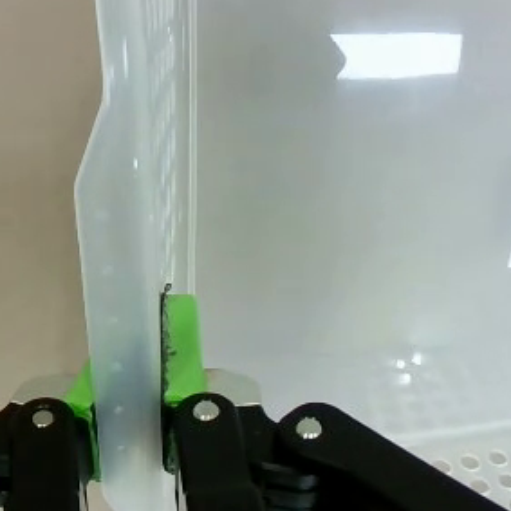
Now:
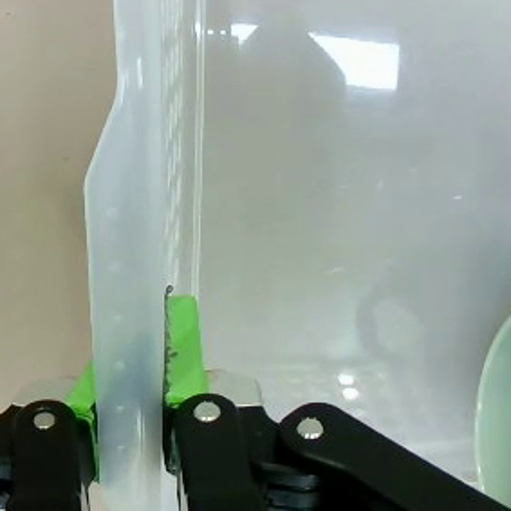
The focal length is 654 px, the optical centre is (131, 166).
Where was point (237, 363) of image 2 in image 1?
[439, 385]
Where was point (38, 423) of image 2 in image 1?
on the gripper
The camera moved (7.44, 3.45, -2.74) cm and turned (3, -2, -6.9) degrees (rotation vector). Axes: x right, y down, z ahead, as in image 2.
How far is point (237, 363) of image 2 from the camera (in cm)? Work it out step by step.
Same point in image 1: (439, 385)
Lens distortion: too large to triangulate
Depth by eye ≈ 24.4 cm
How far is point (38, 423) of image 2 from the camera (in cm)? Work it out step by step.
Same point in image 1: it moves with the camera, so can't triangulate
Depth by eye ≈ 10.4 cm
